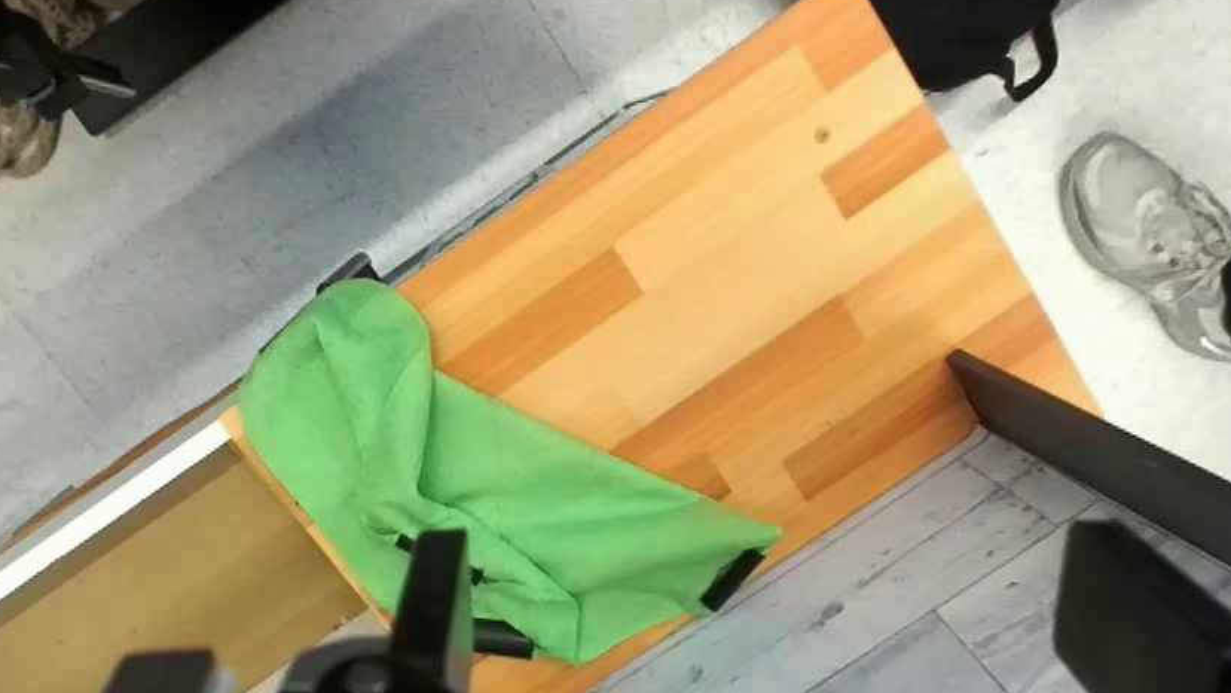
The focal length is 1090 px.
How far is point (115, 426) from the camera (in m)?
1.17
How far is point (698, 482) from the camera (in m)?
0.60
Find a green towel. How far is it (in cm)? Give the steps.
Position in the image: (403, 455)
Endpoints: (255, 366), (665, 621)
Size in the image = sqrt((665 - 255)^2 + (621 - 366)^2) = 483 px
Actual size: about 26.3 cm
Distance from the camera = focal length * actual size / size in the image = 1090 * 26.3 / 483 = 59.4 cm
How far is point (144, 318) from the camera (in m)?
1.13
